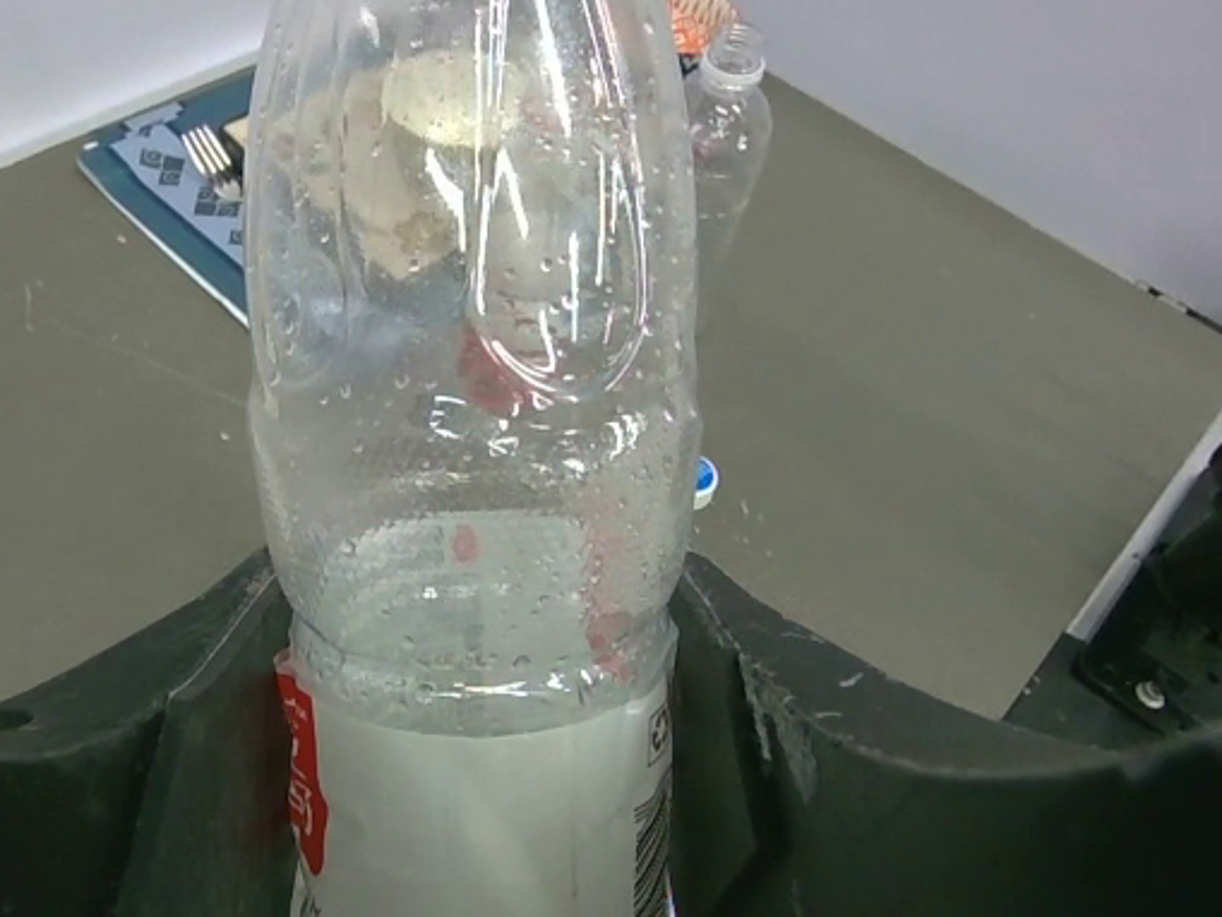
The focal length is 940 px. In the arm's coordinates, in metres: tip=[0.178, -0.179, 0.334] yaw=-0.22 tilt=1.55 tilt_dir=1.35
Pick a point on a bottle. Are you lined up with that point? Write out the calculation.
Bottle: at (471, 169)
Where the gripper would land, going straight down: (481, 544)
Gap right in the picture ~ -0.006 m
Gap up in the picture ~ -0.002 m
Picture right, in the arm's axes = (cos(yaw), sin(yaw)) = (cos(-0.22), sin(-0.22)) = (0.976, -0.218)
Picture up, in the arm's axes = (-sin(yaw), cos(yaw)) = (0.218, 0.976)
Move = gap right * picture right + gap up * picture up = -0.006 * (0.976, -0.218) + (-0.002) * (0.218, 0.976) = (-0.006, -0.001) m
Target = tip + move = (0.178, -0.179) + (-0.006, -0.001) = (0.172, -0.180) m
Length of the move = sqrt((-0.006)**2 + (-0.001)**2) = 0.006 m
Lined up (within 0.02 m)? 0.006 < 0.02, so yes
